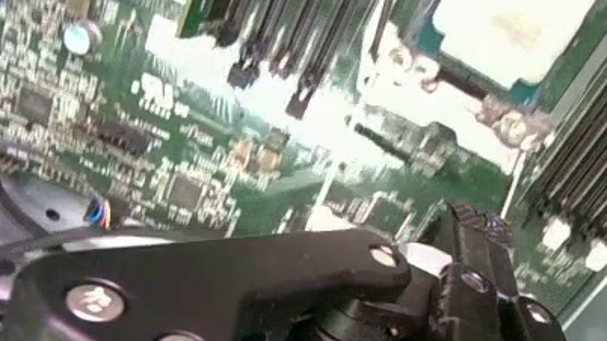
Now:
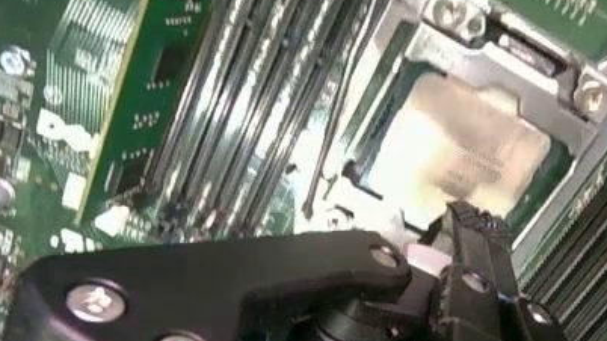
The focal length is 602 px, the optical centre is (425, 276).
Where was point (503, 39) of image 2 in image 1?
out of view
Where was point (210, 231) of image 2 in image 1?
[283, 72]
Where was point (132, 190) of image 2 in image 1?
[218, 22]
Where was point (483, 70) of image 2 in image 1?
out of view
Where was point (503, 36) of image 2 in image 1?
out of view
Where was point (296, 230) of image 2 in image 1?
[362, 74]
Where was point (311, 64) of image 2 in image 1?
out of view
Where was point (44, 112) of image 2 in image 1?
out of view
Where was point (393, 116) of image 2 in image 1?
out of view
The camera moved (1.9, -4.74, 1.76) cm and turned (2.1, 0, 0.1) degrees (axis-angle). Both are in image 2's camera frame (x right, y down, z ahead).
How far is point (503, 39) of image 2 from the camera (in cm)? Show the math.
In image 1: out of view, so can't triangulate
Depth by eye: about 15.8 cm
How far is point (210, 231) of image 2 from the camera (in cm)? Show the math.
In image 1: (283, 72)
Lens distortion: small
Without the rotation = (283, 72) rotated by (-2.1, 0, -0.1) degrees = (284, 97)
Disparity in y = 97 - 231 = -134 px
Pixels from centre = 97 - 276 = -179 px
Depth = (focal length * move down - pixels from centre * move ahead) / disparity = (602 * (-4.74) - (-179) * 1.76) / (-134) = (-2853.48 - (-315.04)) / (-134) = -2538.44 / (-134) = 18.9 cm
